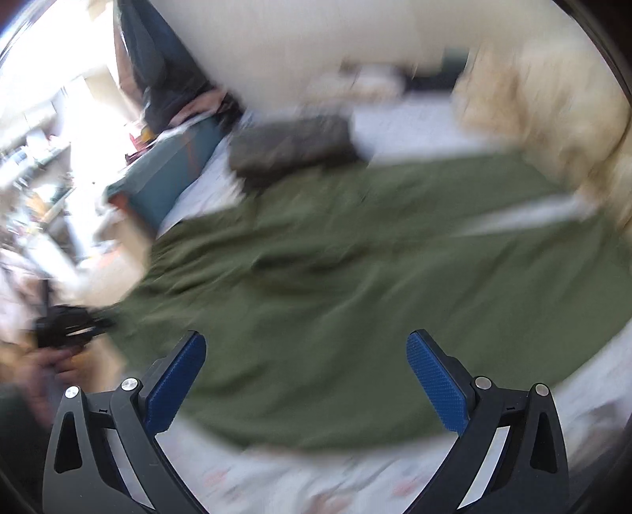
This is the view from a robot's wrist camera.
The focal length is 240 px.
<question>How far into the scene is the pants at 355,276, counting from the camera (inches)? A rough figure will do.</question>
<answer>13 inches.</answer>
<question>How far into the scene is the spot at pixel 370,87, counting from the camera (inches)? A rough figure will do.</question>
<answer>35 inches.</answer>
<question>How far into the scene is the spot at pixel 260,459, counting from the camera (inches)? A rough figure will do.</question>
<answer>7 inches.</answer>
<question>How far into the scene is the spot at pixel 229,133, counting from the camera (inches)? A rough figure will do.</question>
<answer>46 inches.</answer>
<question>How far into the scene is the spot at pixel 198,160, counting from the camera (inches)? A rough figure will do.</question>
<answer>33 inches.</answer>
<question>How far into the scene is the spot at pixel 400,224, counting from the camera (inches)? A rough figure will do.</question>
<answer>14 inches.</answer>
